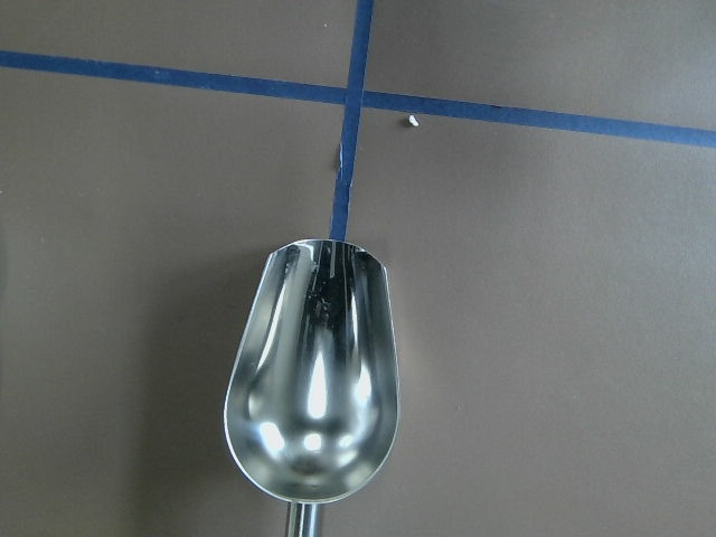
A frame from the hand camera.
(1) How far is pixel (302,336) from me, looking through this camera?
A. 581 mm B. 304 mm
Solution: B.
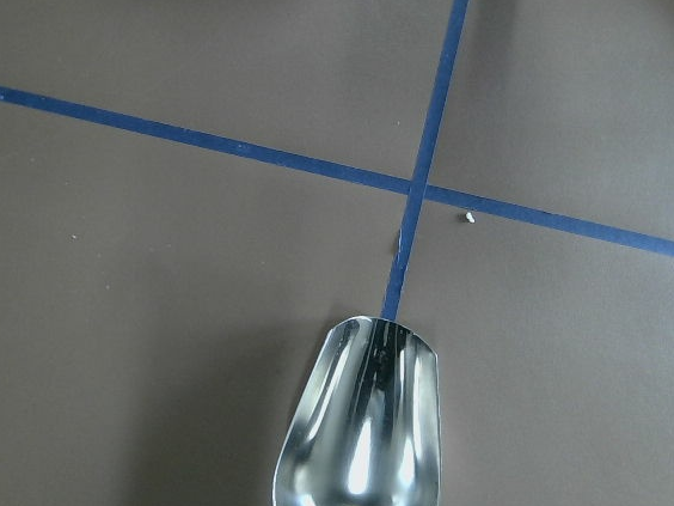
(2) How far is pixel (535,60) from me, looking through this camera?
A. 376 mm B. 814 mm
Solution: A.
